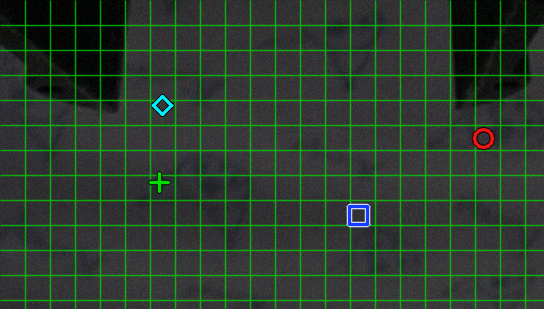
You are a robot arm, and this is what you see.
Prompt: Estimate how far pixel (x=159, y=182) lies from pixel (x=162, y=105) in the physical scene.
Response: approx 26 mm

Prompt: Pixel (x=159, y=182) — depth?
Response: I'd say 189 mm.

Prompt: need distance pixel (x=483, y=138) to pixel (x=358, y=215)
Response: I get 44 mm.

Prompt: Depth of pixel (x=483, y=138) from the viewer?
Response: It's roughly 180 mm from the lens.

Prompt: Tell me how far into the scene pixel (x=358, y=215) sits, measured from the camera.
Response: The depth is 196 mm.

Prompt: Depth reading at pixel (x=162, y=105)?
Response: It's 174 mm away.

